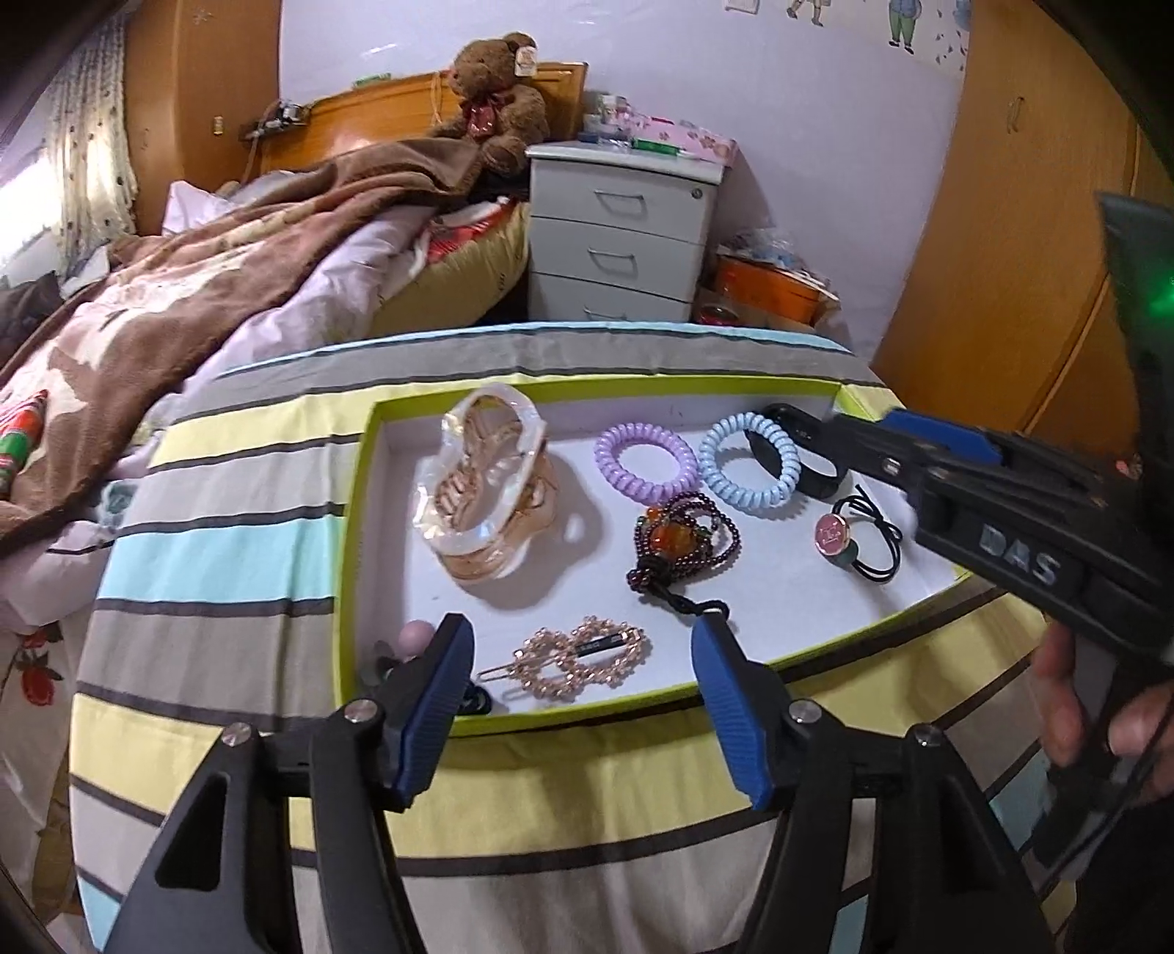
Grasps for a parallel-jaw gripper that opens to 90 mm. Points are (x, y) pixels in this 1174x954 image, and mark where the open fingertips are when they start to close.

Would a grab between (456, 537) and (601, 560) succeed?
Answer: No

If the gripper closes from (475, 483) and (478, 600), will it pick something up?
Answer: No

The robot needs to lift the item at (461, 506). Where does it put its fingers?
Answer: [[418, 478], [568, 496]]

